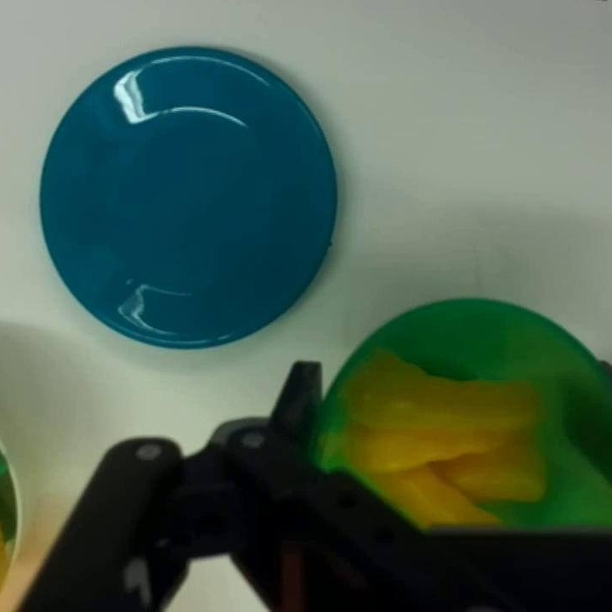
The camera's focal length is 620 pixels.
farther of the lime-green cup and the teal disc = the teal disc
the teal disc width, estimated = 3.9 in
